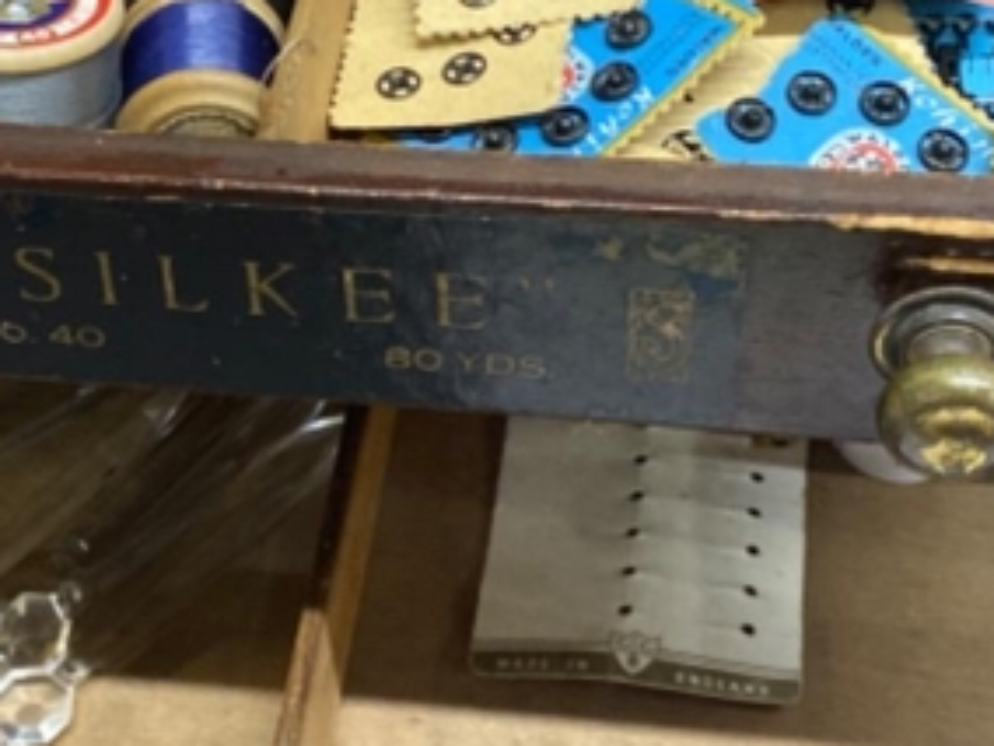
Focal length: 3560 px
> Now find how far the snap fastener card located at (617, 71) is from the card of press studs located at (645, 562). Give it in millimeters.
100 mm
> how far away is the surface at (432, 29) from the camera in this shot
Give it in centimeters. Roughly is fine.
47 cm
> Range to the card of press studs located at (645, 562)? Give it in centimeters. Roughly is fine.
54 cm
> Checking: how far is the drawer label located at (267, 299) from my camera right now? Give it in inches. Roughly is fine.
17 in
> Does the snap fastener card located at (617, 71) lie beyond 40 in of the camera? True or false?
false
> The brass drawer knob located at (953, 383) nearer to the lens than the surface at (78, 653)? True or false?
true
